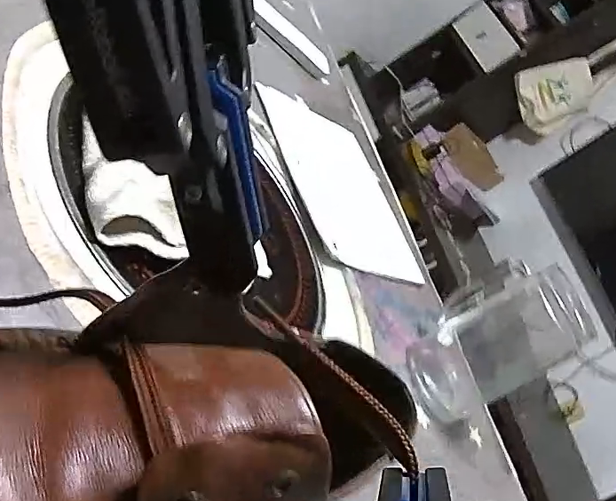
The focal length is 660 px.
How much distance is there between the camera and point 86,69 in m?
0.13

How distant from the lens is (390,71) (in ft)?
9.60

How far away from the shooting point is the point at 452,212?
266.9 cm

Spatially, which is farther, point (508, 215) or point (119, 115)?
point (508, 215)

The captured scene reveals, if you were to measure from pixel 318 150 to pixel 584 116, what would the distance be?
7.897ft

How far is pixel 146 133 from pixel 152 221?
0.19 meters

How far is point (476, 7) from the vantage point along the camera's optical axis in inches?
106.89

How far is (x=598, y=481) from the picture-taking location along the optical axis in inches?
86.14

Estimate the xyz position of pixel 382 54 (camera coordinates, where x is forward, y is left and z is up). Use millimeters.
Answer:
(2866, -310, 881)

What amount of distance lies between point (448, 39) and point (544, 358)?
2.56m

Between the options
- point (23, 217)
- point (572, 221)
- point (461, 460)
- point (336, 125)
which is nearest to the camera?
point (23, 217)

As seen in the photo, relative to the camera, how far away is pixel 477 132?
9.357 feet

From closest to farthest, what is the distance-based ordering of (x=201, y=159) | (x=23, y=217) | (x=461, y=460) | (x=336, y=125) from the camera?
(x=201, y=159), (x=23, y=217), (x=461, y=460), (x=336, y=125)

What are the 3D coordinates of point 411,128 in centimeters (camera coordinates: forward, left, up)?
(275.8, -42.8, 52.3)

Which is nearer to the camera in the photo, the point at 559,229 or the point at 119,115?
the point at 119,115

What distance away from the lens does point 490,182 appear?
110.05 inches

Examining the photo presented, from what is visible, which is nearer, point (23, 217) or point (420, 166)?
point (23, 217)

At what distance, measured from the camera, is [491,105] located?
9.016 feet

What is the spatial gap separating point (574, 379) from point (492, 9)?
1.62 m

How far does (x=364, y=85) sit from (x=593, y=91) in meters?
0.98

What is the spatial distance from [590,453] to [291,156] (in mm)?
2195

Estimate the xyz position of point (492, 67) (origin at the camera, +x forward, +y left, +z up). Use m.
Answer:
(2.611, -0.743, 0.775)

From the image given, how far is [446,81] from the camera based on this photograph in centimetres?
282.4
